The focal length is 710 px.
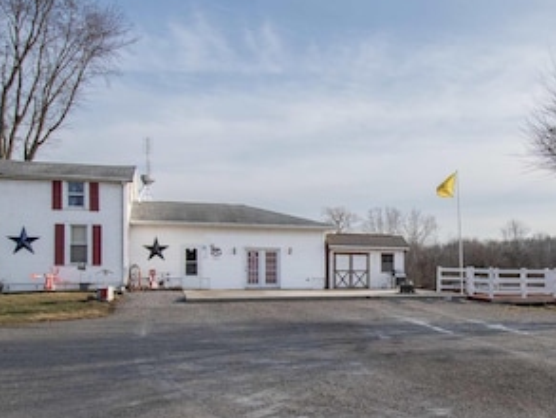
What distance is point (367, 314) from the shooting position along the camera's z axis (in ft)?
61.7

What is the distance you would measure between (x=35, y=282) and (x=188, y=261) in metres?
6.31

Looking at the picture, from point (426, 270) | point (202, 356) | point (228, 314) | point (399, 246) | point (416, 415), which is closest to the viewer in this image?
point (416, 415)

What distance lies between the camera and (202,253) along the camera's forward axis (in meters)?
30.7

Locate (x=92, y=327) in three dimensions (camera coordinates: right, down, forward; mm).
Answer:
(-4074, 2638, 16123)

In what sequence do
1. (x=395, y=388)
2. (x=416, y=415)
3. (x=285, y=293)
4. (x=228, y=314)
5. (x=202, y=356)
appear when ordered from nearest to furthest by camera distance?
(x=416, y=415)
(x=395, y=388)
(x=202, y=356)
(x=228, y=314)
(x=285, y=293)

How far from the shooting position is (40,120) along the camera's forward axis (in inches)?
1466

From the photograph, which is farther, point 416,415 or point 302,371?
point 302,371

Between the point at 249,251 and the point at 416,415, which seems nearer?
the point at 416,415

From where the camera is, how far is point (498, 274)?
2515 centimetres

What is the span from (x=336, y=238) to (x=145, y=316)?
17.0 meters

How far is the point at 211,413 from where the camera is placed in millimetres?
7253

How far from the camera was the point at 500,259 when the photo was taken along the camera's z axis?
68.9 m

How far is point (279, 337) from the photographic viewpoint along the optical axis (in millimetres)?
13861

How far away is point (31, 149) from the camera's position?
37.1 metres

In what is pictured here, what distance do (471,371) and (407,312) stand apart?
32.7 feet

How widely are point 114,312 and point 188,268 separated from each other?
35.1 ft

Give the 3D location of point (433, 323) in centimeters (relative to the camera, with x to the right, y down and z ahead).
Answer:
(366, 271, 1629)

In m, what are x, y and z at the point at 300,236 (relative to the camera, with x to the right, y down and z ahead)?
(1.07, 1.26, 31.95)

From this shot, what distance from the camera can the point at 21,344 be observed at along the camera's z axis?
13.1m

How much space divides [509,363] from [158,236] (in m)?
21.9

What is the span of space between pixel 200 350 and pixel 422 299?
14.5m

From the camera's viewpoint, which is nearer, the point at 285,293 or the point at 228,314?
the point at 228,314
